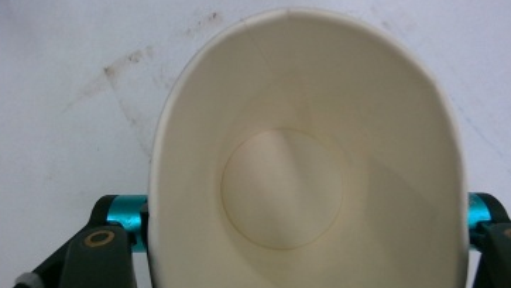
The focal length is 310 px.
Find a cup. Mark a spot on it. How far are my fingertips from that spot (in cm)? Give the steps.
Where the fingertips would meet: at (279, 180), depth: about 11.2 cm
Cup: at (309, 184), depth: about 11.7 cm
Ahead = object depth - fingertip depth = 11.7 - 11.2 = 0.5 cm
Right of the fingertips: about 1.2 cm
Down from the fingertips: about 0.2 cm
Total distance = sqrt(ahead^2 + right^2 + down^2) = sqrt(0.5^2 + 1.2^2 + 0.2^2) = 1.3 cm
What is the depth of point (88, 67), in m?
0.18
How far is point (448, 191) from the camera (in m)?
0.08
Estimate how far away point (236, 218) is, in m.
0.12
